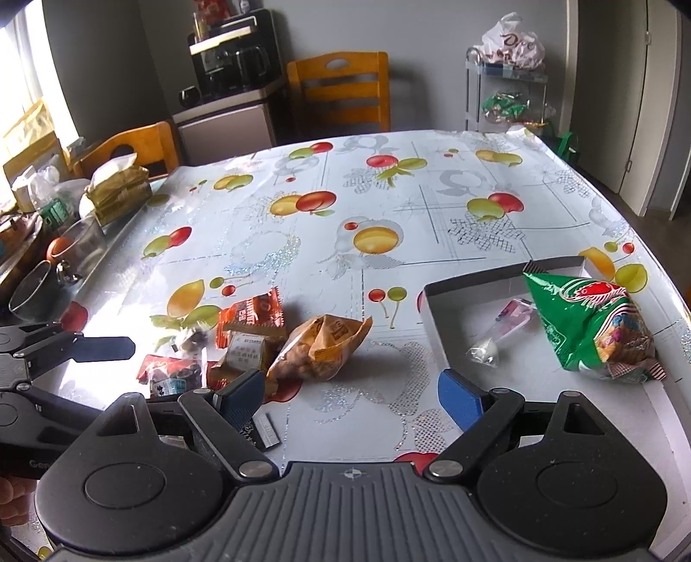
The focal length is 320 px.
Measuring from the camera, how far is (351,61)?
3.533ft

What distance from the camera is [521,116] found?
1.09 m

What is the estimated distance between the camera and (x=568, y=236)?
34.3 cm

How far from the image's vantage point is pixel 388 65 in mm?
1145

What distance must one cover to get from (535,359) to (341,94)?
132.2 centimetres

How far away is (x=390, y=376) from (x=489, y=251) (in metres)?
0.19

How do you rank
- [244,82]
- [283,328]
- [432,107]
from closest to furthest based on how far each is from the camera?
[283,328], [244,82], [432,107]

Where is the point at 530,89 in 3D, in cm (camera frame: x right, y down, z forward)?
(77.0, -89.4, 102.3)

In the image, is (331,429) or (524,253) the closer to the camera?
(331,429)

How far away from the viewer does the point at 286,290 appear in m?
0.34

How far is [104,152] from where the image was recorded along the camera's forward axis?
0.64 m

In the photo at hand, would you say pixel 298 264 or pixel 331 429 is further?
pixel 298 264

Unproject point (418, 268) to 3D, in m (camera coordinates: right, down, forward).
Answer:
(0.070, -0.028, 0.337)

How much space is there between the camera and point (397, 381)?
0.829ft

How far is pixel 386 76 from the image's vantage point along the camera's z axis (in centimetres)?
109.3

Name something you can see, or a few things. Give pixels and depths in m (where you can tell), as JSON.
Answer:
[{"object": "gold-wrapped bar", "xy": [244, 352], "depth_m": 0.251}, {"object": "white box", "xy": [436, 329]}, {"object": "green bag", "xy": [592, 320], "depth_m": 0.189}, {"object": "orange packet", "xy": [253, 320], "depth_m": 0.288}, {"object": "small white sweet", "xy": [484, 352], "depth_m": 0.241}, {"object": "red packet", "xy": [172, 372], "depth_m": 0.244}]

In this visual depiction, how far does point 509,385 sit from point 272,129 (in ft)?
3.91

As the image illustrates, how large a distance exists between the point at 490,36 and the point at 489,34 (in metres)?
0.02
